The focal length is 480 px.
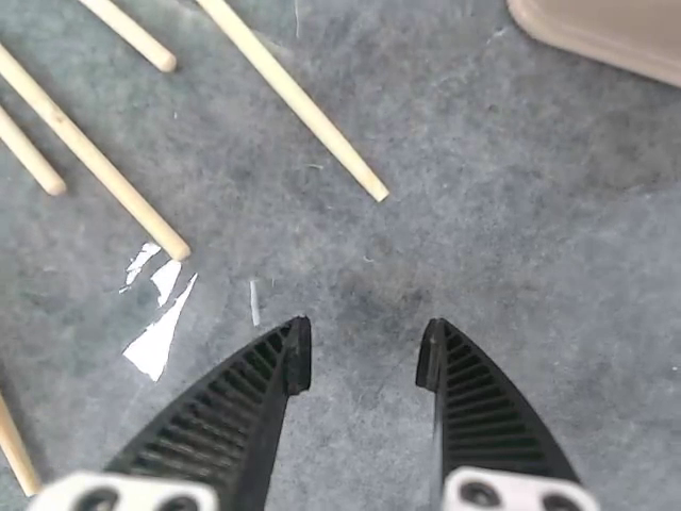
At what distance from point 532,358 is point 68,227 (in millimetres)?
147

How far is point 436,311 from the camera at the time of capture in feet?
0.482

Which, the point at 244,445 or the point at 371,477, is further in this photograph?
the point at 371,477

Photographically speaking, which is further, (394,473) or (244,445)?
(394,473)

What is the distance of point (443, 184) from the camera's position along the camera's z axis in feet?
0.463

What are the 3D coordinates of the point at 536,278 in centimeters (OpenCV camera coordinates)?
(6.0, 0.8, 14.4)

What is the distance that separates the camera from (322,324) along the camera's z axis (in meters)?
0.150

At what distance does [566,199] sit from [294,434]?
0.361ft

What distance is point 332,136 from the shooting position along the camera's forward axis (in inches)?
5.41

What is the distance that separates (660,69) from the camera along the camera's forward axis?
0.125 m

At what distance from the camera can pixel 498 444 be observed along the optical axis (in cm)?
8.5

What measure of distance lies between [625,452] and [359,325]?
9.2cm

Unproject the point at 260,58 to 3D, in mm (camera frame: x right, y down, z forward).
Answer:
(-21, -54, 136)

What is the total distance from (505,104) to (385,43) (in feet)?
0.125

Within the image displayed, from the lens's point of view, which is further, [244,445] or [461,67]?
[461,67]

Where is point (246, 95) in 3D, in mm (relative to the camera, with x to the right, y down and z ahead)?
(-25, -45, 140)

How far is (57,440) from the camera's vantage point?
0.161 metres

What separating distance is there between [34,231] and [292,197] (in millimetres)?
81

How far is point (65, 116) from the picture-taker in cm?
14.2

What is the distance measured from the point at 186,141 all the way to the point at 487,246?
0.309ft

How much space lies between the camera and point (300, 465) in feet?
0.517
